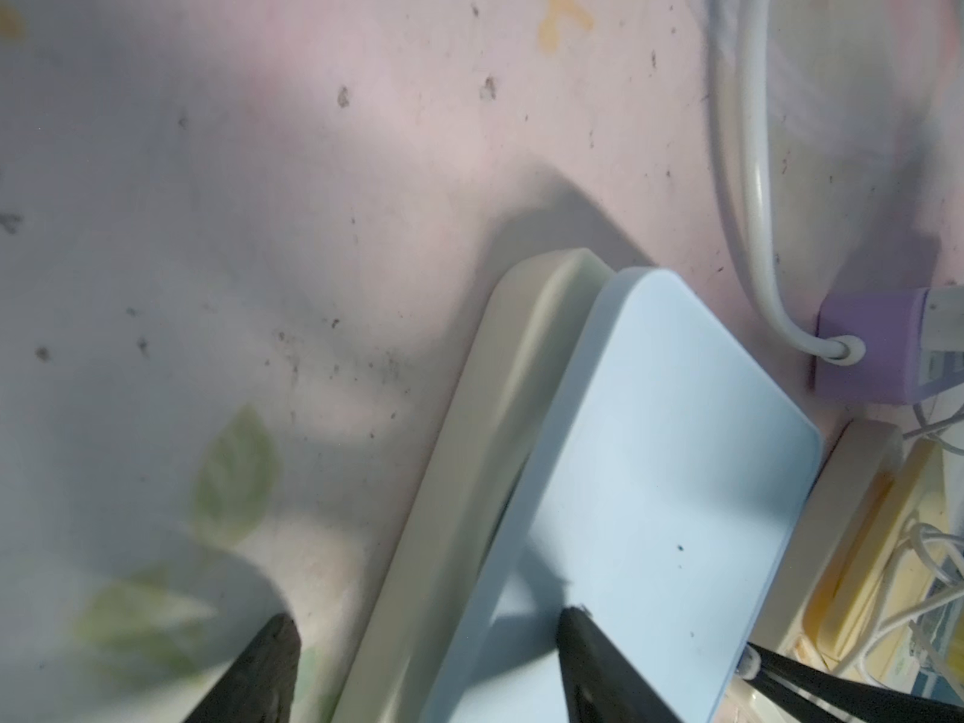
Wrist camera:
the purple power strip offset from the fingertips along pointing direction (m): 0.099
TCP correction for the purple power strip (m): right: 0.210 and up: 0.014
